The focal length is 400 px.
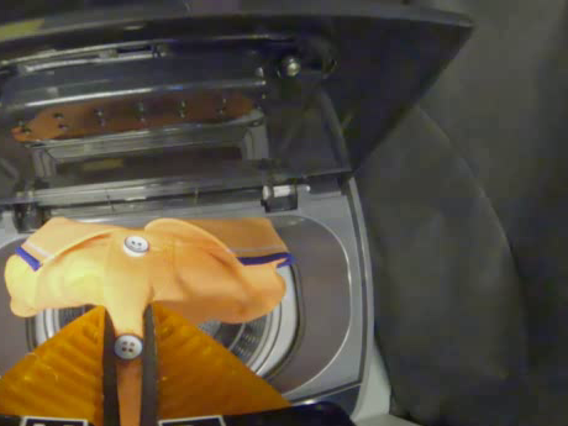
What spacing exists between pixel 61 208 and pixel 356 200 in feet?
0.896

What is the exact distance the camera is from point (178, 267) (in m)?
0.148

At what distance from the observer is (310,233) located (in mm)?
386

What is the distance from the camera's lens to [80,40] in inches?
5.06

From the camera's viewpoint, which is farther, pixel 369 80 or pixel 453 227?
pixel 453 227

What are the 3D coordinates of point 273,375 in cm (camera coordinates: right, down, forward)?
(0.4, 18.3, 36.4)

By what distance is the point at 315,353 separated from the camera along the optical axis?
0.370 m

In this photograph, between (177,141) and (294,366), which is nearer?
(177,141)

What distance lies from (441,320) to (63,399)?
3.042 feet

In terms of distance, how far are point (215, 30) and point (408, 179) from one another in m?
0.706

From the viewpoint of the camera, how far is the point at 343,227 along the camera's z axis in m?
0.388

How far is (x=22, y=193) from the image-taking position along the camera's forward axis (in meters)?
0.264

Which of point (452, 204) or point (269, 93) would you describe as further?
point (452, 204)

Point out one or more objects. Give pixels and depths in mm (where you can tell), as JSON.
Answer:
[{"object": "orange garment", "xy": [142, 269], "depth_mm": 142}, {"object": "washing machine", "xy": [340, 296], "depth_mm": 381}, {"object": "drum", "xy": [262, 341]}]

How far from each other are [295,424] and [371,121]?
0.779ft

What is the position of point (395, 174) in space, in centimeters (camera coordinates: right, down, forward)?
(24.2, -8.1, 81.8)

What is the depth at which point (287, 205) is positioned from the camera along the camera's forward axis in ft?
1.254

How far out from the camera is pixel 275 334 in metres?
0.366
